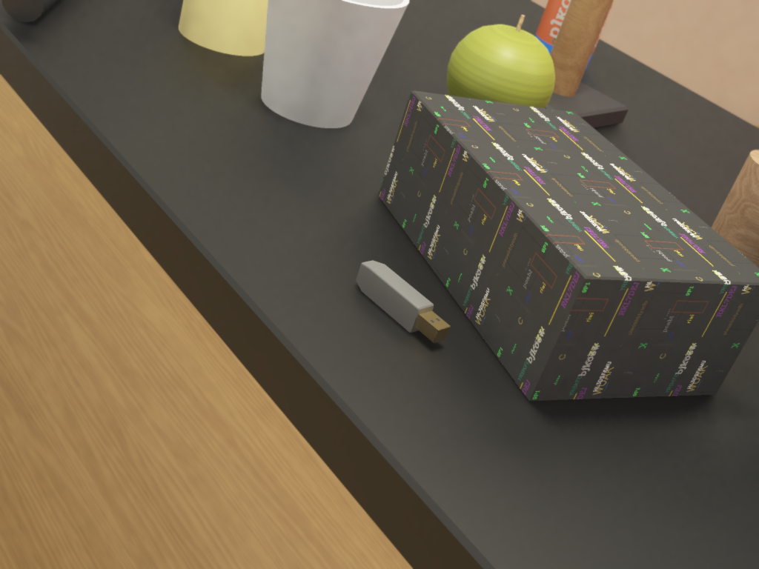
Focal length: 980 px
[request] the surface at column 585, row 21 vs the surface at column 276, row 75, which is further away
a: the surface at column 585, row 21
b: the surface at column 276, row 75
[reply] a
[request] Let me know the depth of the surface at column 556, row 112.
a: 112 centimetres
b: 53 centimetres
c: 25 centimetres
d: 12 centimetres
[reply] b
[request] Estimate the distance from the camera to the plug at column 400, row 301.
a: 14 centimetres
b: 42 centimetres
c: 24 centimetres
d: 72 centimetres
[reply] b
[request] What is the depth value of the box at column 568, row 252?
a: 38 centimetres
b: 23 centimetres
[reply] a
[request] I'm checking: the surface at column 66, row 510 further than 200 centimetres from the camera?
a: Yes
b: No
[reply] b
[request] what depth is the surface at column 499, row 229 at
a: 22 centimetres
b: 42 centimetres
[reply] b
